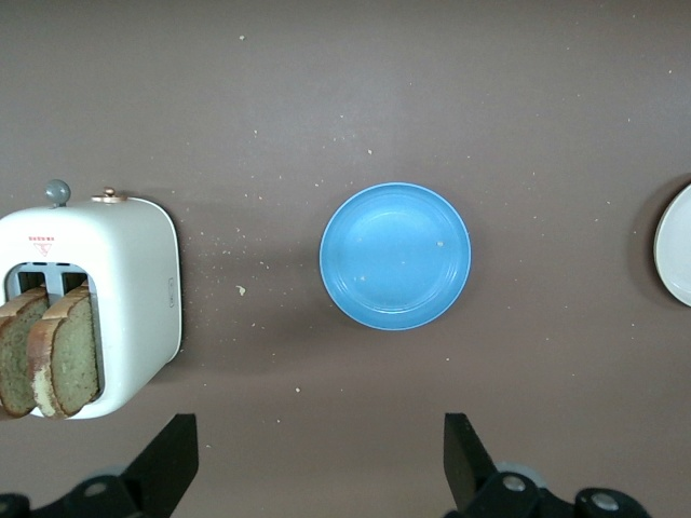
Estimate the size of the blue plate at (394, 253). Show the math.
True size ≈ 19.8 cm
Edge pixels: (320, 256), (470, 256)
Size in pixels = 470 - 320 = 150 px
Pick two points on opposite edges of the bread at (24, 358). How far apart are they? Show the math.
True size ≈ 11.3 cm
Edge pixels: (24, 292), (24, 414)
Size in pixels = 414 - 292 = 122 px
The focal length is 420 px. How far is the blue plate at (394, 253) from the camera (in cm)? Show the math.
Distance = focal length × true size / size in pixels = 420 × 19.8 / 150 = 55.4 cm
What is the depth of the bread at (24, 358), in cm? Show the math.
Distance = focal length × true size / size in pixels = 420 × 11.3 / 122 = 38.9 cm
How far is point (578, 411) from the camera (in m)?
0.630
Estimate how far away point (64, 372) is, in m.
0.371
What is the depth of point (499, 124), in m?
0.541
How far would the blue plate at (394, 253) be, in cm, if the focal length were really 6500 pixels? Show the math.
Distance = focal length × true size / size in pixels = 6500 × 19.8 / 150 = 858.0 cm
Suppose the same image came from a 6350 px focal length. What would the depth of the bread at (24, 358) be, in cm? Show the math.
Distance = focal length × true size / size in pixels = 6350 × 11.3 / 122 = 588.2 cm
